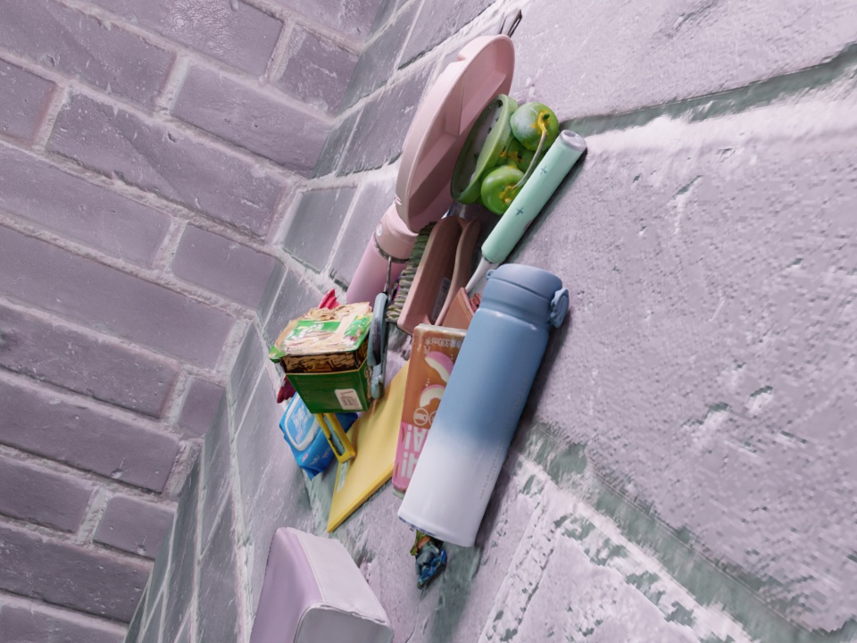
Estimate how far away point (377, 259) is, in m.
1.038
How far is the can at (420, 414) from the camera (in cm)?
69.6
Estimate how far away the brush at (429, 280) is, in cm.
89.1
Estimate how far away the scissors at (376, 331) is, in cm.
93.5
